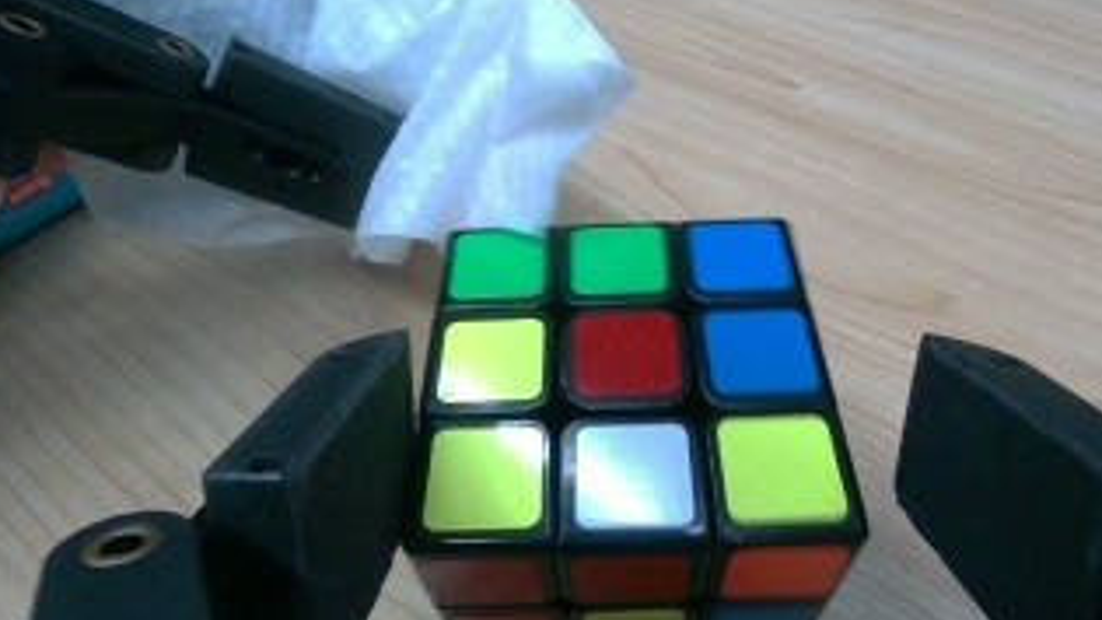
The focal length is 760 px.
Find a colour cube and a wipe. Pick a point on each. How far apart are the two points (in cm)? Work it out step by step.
Colour cube: pixel (638, 523), depth ≈ 7.7 cm
Wipe: pixel (477, 54), depth ≈ 12.8 cm
Offset in the image plane ≈ 7.1 cm
Depth offset = 12.8 - 7.7 = 5.1 cm
Total distance = √(offset in the image plane² + depth offset²) = √(7.1² + 5.1²) = 8.7 cm
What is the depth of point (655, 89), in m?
0.241
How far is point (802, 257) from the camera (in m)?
0.193
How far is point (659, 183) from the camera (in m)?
0.213
